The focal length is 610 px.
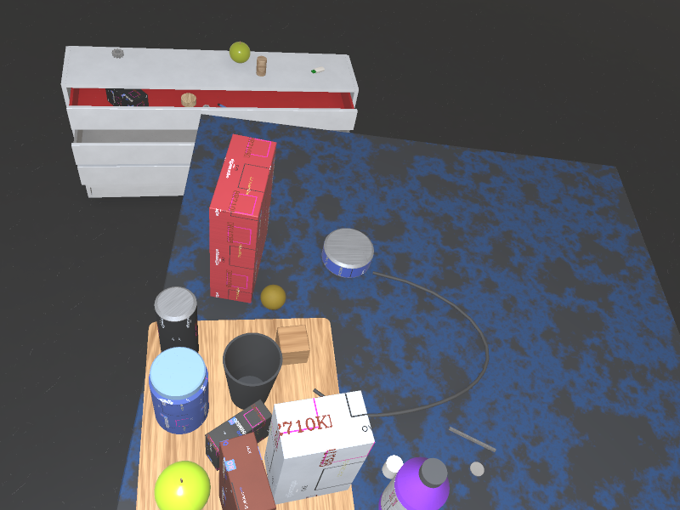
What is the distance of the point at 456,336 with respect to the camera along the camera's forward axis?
3.252ft

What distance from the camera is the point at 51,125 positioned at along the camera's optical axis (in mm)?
2342

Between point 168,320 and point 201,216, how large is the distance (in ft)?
1.041

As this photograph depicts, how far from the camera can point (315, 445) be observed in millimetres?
660

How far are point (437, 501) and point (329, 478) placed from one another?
0.132 m

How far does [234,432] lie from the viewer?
763 mm

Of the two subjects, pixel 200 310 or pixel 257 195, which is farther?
pixel 200 310

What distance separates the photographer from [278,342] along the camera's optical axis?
896 millimetres

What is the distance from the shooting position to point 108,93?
1.867m

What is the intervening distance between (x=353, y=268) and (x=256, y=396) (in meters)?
0.286

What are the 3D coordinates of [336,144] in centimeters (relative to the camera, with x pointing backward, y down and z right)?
(-121.8, -21.9, -0.8)

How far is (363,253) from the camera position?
101.7 centimetres

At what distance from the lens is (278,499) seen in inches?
30.30

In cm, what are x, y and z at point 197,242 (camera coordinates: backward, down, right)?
(-102.0, -2.1, -23.7)

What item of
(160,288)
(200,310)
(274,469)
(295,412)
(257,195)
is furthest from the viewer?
(160,288)

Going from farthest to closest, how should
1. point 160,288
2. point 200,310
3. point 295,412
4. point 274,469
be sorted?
1. point 160,288
2. point 200,310
3. point 274,469
4. point 295,412

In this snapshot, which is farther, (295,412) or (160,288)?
(160,288)

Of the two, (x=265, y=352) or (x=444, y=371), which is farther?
(x=444, y=371)

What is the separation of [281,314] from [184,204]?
0.273 metres

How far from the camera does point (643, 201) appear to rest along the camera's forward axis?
2631 mm

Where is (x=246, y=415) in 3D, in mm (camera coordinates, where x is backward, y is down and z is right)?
(-779, 204, -119)

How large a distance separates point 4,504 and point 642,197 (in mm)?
2567

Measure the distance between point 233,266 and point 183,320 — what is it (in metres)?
0.137
